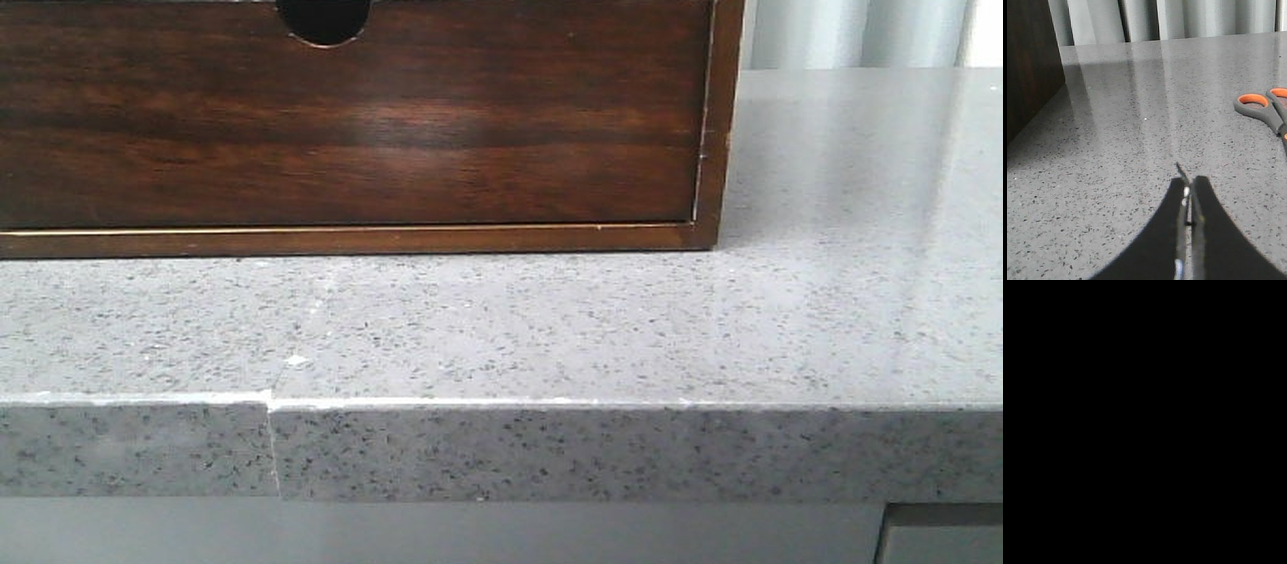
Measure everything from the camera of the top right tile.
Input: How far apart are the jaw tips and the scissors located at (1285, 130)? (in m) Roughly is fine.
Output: Estimated at 0.22 metres.
